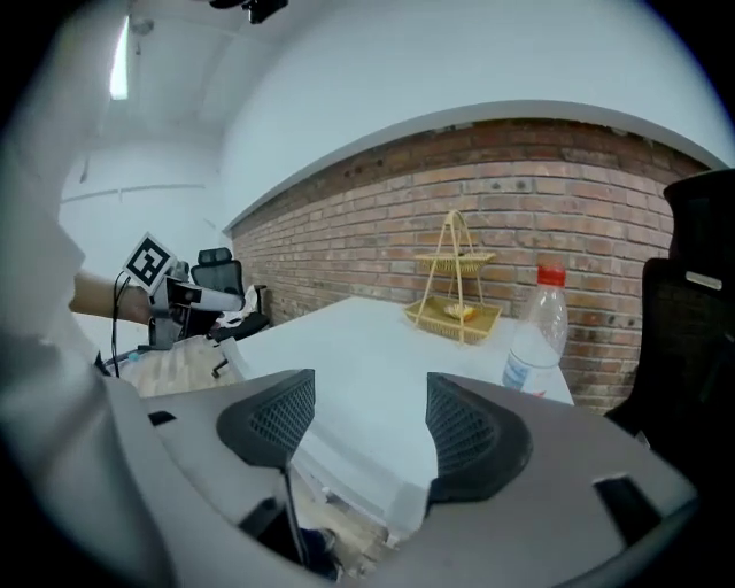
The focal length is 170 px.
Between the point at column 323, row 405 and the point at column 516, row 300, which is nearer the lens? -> the point at column 323, row 405
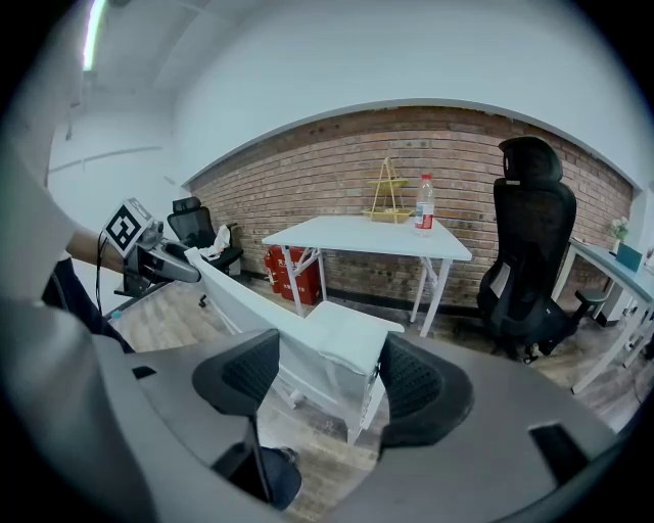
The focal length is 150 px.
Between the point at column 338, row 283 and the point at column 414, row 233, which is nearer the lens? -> the point at column 414, row 233
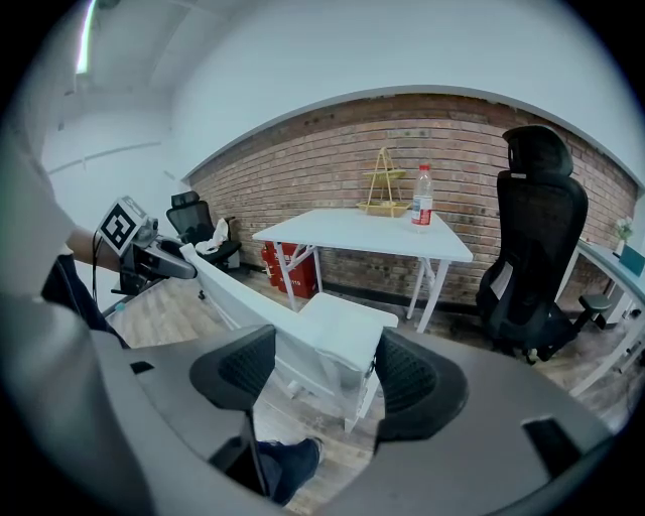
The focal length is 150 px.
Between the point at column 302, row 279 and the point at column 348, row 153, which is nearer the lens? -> the point at column 348, row 153
